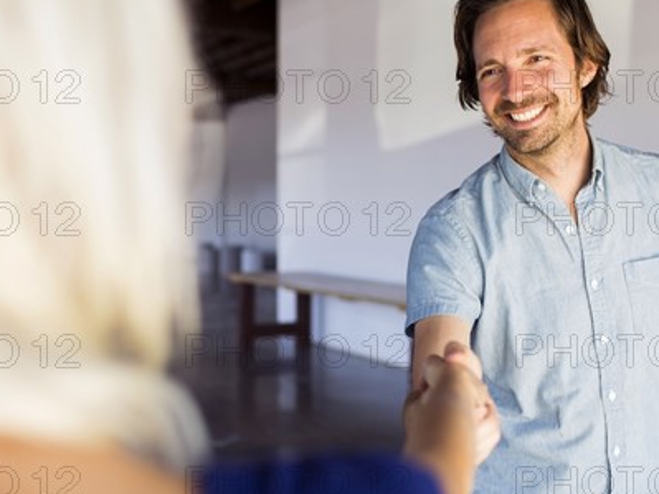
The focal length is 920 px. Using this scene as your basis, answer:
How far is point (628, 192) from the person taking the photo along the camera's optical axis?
1.67m

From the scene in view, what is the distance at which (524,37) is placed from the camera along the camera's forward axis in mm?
1683

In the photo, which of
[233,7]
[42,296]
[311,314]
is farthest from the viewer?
[233,7]

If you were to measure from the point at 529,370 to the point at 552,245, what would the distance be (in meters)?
0.22

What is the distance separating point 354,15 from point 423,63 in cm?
124

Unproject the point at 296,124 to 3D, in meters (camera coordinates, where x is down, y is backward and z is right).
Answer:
(-1.23, -9.35, -0.33)

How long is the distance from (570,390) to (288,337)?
7650 mm

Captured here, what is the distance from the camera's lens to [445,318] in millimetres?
1519

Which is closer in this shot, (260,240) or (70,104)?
(70,104)

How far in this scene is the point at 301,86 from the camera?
926cm

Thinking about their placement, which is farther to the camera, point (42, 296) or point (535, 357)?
point (535, 357)

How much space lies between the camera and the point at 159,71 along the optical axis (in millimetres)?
622

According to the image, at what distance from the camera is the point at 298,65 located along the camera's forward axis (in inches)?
369

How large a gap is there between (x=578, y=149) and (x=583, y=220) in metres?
0.15

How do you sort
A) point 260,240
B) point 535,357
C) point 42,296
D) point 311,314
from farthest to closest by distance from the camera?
point 260,240 > point 311,314 > point 535,357 > point 42,296

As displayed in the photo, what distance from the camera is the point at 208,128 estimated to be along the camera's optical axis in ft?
2.90

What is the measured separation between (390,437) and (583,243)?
409 centimetres

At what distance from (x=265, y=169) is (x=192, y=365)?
34.2 ft

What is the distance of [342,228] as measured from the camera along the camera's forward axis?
8.53m

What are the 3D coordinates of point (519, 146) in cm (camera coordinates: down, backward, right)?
(-18, -164, 34)

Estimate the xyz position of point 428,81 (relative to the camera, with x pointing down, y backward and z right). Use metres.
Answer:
(-1.30, -7.30, 0.78)

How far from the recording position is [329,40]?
873 centimetres

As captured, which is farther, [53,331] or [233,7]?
[233,7]
